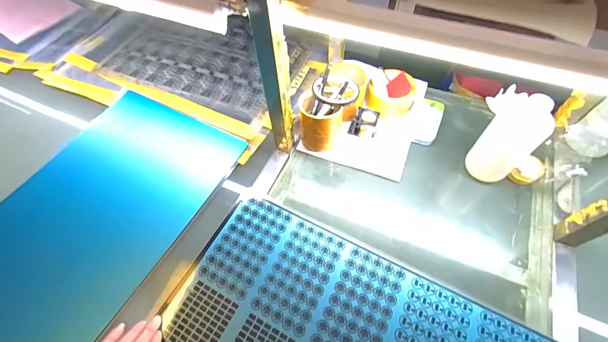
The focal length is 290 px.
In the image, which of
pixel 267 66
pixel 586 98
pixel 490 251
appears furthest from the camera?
pixel 586 98

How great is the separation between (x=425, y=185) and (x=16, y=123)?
1.510 metres

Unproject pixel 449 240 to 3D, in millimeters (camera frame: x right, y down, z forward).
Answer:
(248, 118, 488)

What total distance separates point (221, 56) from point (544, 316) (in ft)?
2.714

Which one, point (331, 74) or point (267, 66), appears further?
point (331, 74)

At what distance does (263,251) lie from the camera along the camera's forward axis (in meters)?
0.476

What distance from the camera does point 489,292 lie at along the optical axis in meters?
0.443

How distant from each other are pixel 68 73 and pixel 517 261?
1061 mm

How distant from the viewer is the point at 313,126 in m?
0.529

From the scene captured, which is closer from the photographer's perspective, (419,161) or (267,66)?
(267,66)

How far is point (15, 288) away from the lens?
0.605m

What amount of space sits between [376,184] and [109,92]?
2.149 ft

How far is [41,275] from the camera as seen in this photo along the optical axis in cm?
63.8

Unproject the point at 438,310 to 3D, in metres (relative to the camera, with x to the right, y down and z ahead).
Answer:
(0.197, 0.205, 0.420)

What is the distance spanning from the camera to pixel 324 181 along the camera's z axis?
549mm

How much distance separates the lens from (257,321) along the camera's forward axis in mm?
421

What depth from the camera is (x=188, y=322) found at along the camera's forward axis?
42.2 centimetres

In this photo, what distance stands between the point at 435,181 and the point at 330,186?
19.8 cm

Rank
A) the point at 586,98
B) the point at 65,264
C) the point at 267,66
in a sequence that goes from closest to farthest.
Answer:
the point at 267,66
the point at 586,98
the point at 65,264

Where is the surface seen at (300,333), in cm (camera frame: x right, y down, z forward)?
(-0.5, 23.3, 41.0)

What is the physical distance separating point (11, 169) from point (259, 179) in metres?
1.252

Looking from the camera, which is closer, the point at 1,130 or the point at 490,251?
the point at 490,251

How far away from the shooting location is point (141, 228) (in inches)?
30.72
